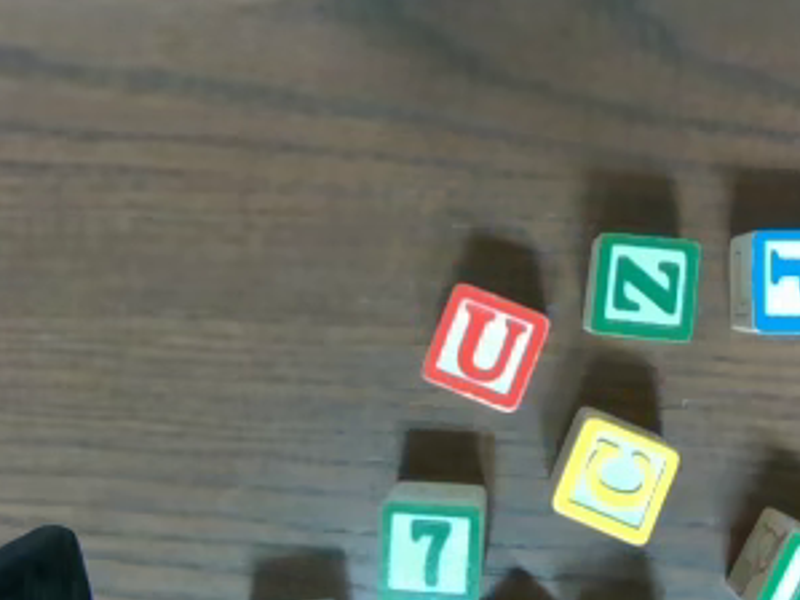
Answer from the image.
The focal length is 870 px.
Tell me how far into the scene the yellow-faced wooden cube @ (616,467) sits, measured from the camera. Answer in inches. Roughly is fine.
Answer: 10 in or so.
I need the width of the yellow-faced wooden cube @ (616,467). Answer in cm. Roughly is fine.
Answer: 3 cm wide.
